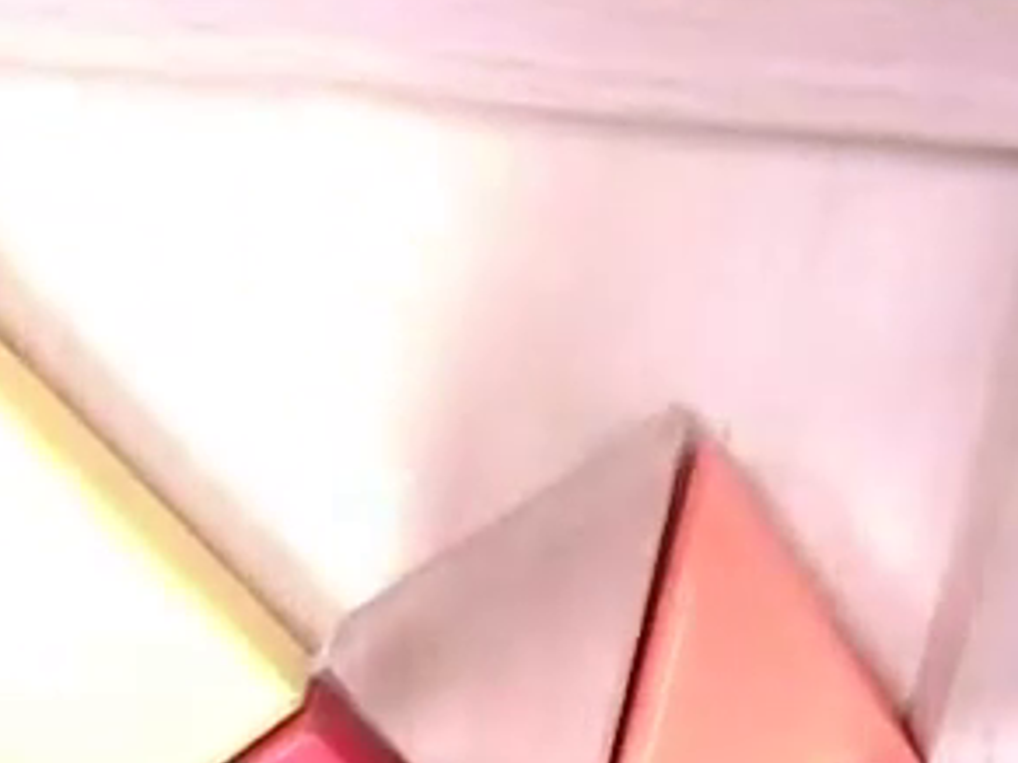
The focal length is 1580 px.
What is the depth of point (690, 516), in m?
0.130
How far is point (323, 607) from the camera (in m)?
0.141
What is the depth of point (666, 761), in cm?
14.0
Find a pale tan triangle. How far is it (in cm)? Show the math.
Location: (491, 670)
Edge pixels: (358, 612), (630, 678)
Apparent size = √((630 - 358)² + (678 - 612)²) = 280 px
True size ≈ 2.4 cm
Depth = focal length × true size / apparent size = 1580 × 2.4 / 280 = 13.5 cm
